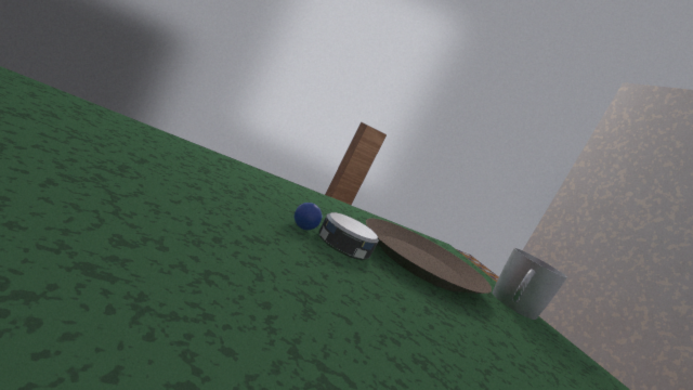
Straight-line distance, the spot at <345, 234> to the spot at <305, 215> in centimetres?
6.2cm

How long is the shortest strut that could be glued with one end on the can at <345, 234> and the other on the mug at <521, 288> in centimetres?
26.6cm

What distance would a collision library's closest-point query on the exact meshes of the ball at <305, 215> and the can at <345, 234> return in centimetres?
0.5cm

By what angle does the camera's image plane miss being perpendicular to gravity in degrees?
80 deg

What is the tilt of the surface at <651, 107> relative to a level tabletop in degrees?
90 deg

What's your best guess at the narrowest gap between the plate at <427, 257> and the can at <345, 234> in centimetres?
1.8cm

